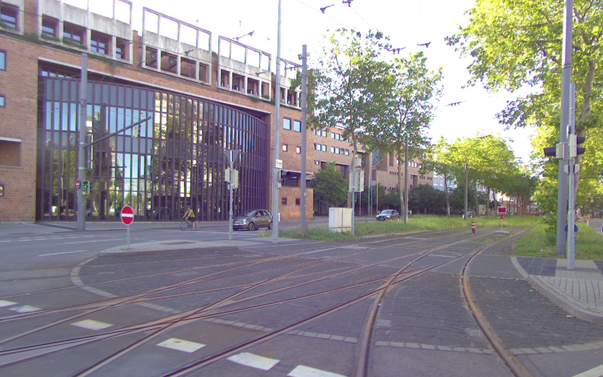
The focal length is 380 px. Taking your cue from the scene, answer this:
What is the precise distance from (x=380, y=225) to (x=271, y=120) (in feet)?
38.2

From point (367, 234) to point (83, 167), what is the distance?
19.7 m

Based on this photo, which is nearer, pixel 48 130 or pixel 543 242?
pixel 543 242

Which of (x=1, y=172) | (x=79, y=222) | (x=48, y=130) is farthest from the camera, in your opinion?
(x=48, y=130)

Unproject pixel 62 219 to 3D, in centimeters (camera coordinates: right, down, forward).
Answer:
(-1983, 247, 3063)

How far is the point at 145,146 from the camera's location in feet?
111

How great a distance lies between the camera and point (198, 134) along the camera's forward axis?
3700 cm

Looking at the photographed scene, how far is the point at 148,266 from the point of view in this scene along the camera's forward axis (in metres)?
8.40

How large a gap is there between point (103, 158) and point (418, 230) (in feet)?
85.9

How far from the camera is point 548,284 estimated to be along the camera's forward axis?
6357 millimetres

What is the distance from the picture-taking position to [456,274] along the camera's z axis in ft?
25.8

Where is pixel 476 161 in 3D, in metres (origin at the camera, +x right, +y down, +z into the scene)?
(30.14, -4.44, 66.28)

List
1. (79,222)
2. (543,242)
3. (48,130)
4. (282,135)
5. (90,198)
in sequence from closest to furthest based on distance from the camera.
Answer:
(543,242) → (79,222) → (48,130) → (90,198) → (282,135)

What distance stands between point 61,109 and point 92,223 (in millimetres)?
9732

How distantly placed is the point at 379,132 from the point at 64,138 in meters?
26.7

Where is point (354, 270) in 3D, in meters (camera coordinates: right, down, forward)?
(1.13, 1.70, 8.06)

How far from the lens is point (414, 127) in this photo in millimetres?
39785

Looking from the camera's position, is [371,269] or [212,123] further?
[212,123]

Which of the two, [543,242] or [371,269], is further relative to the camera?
[543,242]

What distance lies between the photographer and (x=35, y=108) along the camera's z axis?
30703 mm

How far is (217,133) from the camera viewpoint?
3895 centimetres

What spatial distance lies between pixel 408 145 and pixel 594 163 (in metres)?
48.3

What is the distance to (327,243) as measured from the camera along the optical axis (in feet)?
45.9
